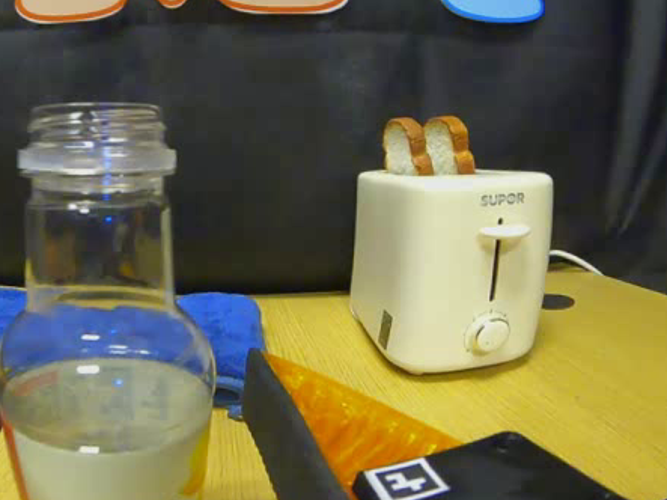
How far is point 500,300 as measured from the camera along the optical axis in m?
0.41

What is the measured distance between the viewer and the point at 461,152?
511 mm

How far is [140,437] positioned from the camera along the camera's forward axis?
119 millimetres

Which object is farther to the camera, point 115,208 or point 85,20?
point 85,20

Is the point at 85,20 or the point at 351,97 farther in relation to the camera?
the point at 351,97

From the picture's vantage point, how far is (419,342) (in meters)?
0.43

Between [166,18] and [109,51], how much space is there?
0.287 feet

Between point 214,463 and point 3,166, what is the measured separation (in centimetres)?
48.2

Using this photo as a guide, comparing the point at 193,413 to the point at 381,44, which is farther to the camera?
the point at 381,44

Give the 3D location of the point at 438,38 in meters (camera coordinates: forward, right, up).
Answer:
(0.595, 0.167, 0.306)

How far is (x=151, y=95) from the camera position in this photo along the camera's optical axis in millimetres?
519

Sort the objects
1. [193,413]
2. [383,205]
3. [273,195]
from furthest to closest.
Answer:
[273,195]
[383,205]
[193,413]

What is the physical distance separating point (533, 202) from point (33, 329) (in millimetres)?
390

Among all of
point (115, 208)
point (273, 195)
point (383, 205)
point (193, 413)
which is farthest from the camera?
point (273, 195)

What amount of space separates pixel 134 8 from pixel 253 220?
13.50 inches

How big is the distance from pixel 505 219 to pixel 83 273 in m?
0.36

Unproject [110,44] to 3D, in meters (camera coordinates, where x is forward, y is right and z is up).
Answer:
(0.482, -0.258, 0.283)

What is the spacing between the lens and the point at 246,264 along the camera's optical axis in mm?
624

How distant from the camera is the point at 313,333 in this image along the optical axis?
0.54 metres

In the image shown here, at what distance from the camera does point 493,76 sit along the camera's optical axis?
0.63 metres

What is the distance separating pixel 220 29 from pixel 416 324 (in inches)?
17.32

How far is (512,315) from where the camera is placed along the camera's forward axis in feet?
1.38

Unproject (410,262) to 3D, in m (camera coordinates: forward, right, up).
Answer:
(0.444, 0.072, -0.015)
